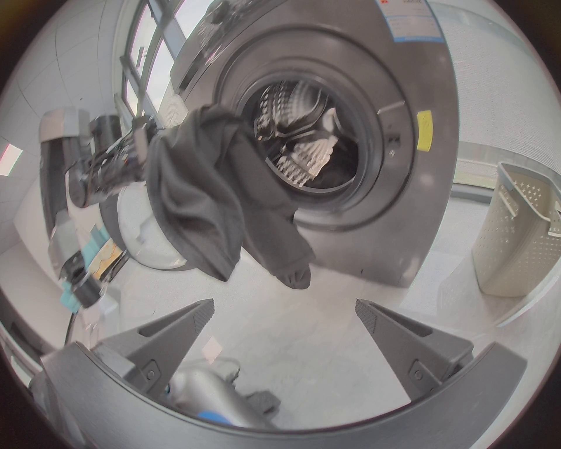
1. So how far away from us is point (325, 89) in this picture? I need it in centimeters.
about 17.1 cm
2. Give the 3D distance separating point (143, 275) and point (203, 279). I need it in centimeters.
about 101.1 cm
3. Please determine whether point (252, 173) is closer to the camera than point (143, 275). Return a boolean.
true
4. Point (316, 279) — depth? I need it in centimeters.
about 55.7 cm
